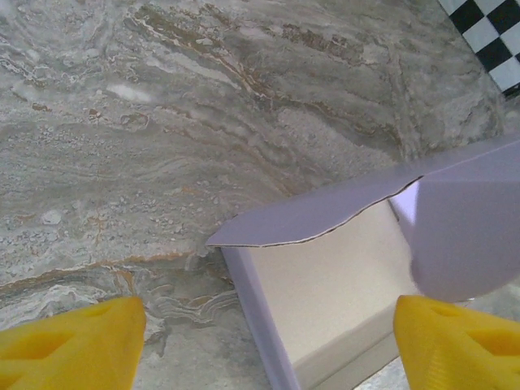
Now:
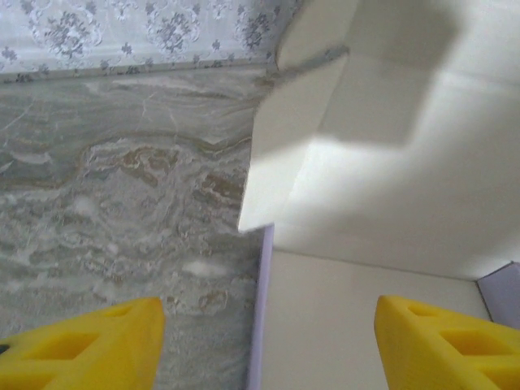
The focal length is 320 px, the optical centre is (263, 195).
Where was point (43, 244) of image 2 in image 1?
out of view
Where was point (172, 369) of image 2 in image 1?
[91, 166]
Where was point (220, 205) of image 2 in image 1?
[152, 39]
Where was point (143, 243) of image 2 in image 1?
[67, 57]
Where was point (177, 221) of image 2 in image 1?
[105, 44]
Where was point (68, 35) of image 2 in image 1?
out of view
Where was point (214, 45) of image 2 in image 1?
out of view
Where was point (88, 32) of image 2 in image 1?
out of view
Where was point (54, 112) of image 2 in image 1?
out of view
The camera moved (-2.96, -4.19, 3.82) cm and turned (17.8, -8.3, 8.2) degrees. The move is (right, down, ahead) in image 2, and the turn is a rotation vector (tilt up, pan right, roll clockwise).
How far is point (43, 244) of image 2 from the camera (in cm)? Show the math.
Match in image 1: out of view, so can't triangulate
Depth by eye ~ 22.9 cm
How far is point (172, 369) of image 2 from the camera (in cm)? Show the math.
Match in image 1: (91, 166)
Lens distortion: small
Corrected for the turn = (91, 166) rotated by (-17.8, 8.3, -8.2) degrees = (147, 286)
Shift in y = 286 - 369 = -83 px
Pixels from centre = 286 - 195 = 91 px
Depth = (focal length * move down - pixels from centre * move ahead) / shift = (320 * (-4.19) - 91 * 3.82) / (-83) = (-1340.8 - 347.62) / (-83) = -1688.42 / (-83) = 20.3 cm
